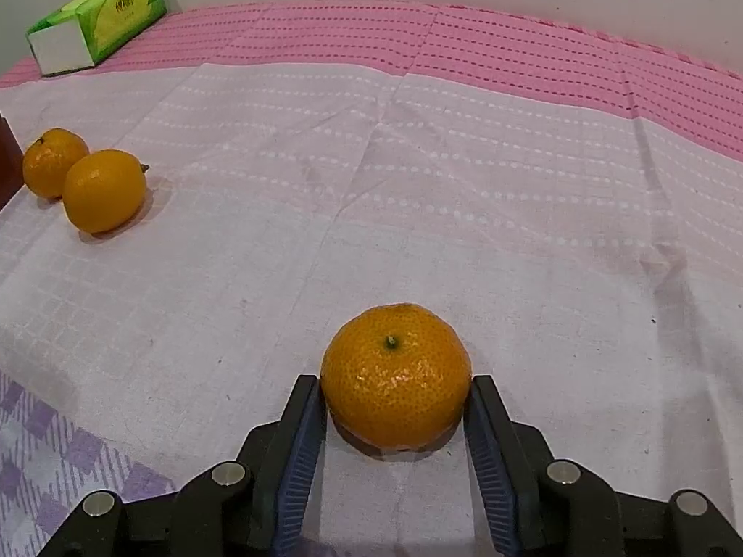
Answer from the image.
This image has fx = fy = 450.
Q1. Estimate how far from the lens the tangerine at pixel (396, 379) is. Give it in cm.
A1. ~10.0 centimetres.

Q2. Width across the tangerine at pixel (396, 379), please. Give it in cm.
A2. ~3.8 centimetres.

